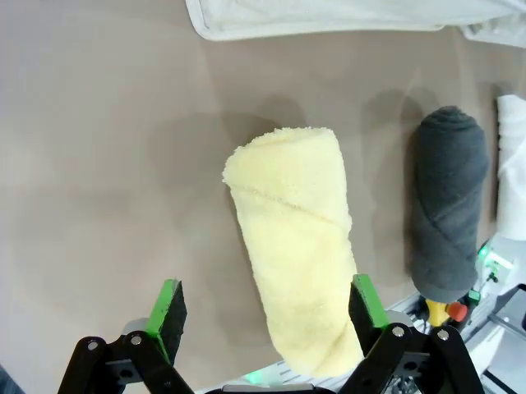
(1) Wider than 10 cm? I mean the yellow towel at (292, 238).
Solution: no
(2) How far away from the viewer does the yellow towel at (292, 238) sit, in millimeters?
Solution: 186
